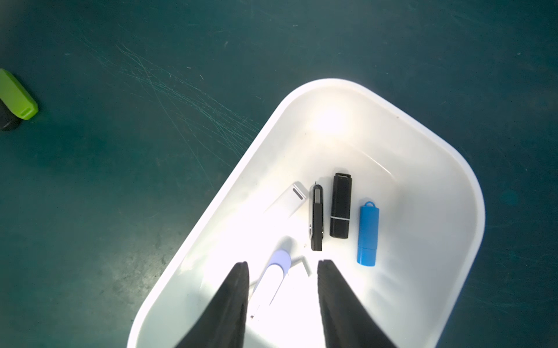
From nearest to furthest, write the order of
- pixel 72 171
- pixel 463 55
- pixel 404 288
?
pixel 404 288 < pixel 72 171 < pixel 463 55

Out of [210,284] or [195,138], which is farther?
[195,138]

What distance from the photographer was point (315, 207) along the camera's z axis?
189 mm

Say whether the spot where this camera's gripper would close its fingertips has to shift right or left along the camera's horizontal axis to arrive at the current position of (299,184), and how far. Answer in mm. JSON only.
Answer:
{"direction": "right", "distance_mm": 21}

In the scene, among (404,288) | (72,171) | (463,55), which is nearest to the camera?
(404,288)

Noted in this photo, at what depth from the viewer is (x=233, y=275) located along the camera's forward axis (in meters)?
0.082

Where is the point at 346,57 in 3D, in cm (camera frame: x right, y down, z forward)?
(7.9, -11.9, 22.7)

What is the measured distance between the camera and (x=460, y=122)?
0.722 ft

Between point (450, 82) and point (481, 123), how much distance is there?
0.179 feet

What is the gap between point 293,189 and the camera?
0.201 metres

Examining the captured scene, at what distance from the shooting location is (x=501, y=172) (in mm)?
213

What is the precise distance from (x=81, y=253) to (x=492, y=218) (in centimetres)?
41.6

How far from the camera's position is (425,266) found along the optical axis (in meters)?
0.166

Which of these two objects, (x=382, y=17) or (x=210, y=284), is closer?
(x=210, y=284)

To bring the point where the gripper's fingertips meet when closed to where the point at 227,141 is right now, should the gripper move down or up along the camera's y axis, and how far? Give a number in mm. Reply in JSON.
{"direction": "up", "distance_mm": 76}

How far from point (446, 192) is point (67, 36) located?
1.354 feet

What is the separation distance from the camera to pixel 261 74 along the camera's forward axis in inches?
8.66

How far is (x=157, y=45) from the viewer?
221mm

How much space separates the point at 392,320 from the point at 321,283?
0.124 m

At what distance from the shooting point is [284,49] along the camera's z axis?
22.6 cm

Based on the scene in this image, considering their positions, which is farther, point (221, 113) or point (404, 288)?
point (221, 113)

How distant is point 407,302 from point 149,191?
25.4 centimetres

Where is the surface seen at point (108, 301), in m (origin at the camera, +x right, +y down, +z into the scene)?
(-0.158, 0.117, 0.182)

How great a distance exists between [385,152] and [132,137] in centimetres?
25.8

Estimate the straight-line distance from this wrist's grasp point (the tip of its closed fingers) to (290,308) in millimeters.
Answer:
119

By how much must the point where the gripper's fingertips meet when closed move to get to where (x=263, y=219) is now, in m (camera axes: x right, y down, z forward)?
(-0.015, -0.002, 0.100)

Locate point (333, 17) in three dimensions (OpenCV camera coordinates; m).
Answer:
(0.067, -0.167, 0.235)
